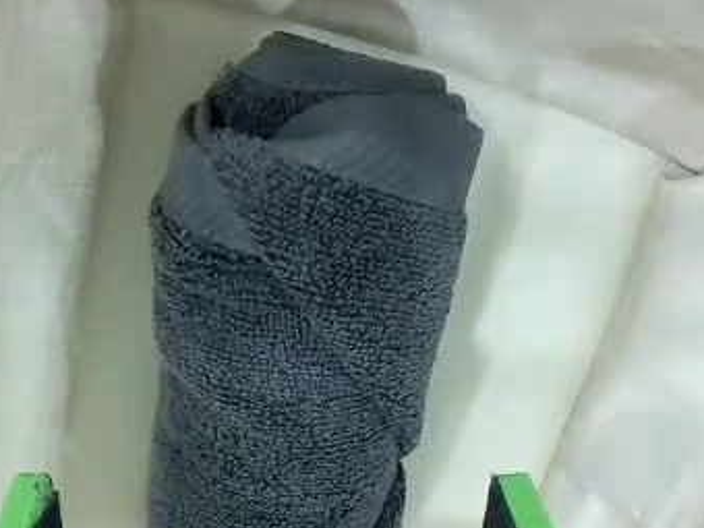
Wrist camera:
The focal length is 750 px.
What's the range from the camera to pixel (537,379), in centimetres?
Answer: Approximately 26.1 centimetres.
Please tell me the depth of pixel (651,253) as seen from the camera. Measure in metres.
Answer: Estimated at 0.242 metres.
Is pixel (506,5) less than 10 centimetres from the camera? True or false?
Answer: False
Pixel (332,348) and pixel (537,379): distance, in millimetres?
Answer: Around 121 millimetres.
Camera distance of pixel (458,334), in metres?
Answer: Pixel (458,334) sits about 0.252 metres away.
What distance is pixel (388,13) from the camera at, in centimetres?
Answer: About 20.6 centimetres.
